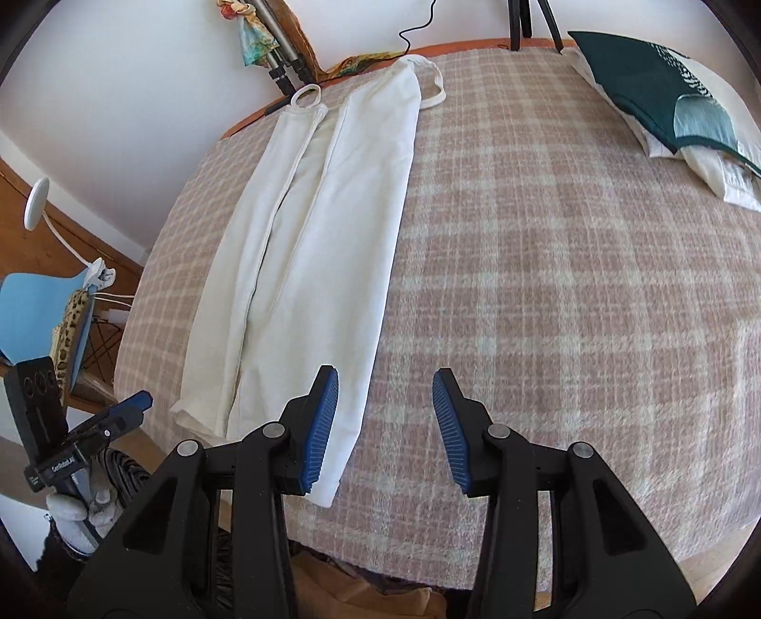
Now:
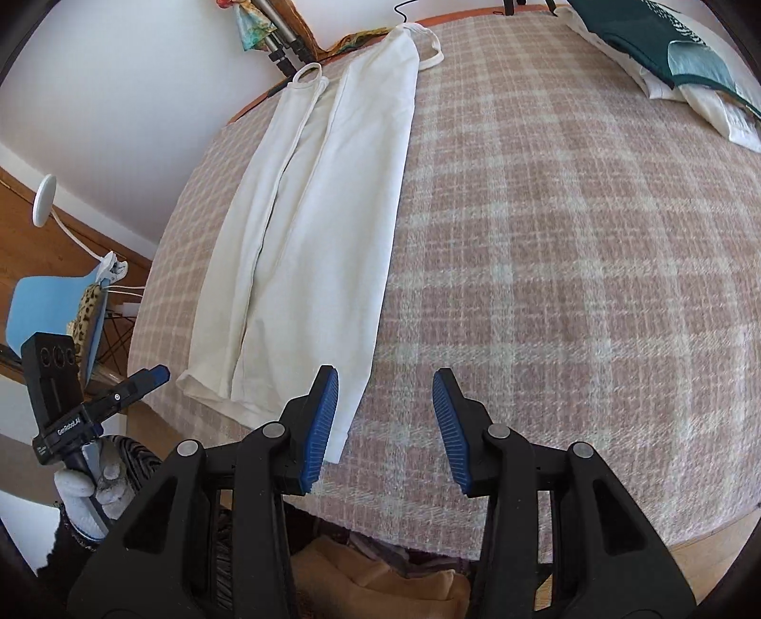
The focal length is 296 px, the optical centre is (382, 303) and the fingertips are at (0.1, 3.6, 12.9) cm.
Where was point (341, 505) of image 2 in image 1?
[331, 539]
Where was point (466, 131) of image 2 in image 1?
[464, 188]
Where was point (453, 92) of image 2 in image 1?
[453, 140]
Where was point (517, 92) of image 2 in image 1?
[518, 145]
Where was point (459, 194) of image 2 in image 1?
[452, 259]
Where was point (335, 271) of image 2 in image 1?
[330, 325]
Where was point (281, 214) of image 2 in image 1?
[276, 252]
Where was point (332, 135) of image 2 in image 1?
[329, 176]
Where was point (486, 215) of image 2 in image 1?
[476, 285]
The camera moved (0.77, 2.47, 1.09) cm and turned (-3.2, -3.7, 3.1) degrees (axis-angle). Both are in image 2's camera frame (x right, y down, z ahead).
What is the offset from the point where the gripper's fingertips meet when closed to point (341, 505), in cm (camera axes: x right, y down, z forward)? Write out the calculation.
Same point in image 1: (331, 539)
Lens distortion: too large to triangulate
Depth by eye ≈ 12.2 cm
Right of the camera ≈ -2.1 cm
Down from the camera ≈ 10.2 cm
Offset = (right, down, depth) - fingertips = (-2.1, 10.2, 12.2) - (0.1, 3.6, 12.9) = (-2.2, 6.6, -0.7) cm
Between the fingers? no
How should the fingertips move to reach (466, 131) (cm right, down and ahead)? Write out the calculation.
Same point in image 1: (464, 188)
Lens distortion: too large to triangulate
Depth by eye ≈ 19.1 cm
Right of the camera ≈ 6.4 cm
Down from the camera ≈ -13.1 cm
Offset = (right, down, depth) - fingertips = (6.4, -13.1, 19.1) - (0.1, 3.6, 12.9) = (6.3, -16.7, 6.2) cm
Between the fingers? no
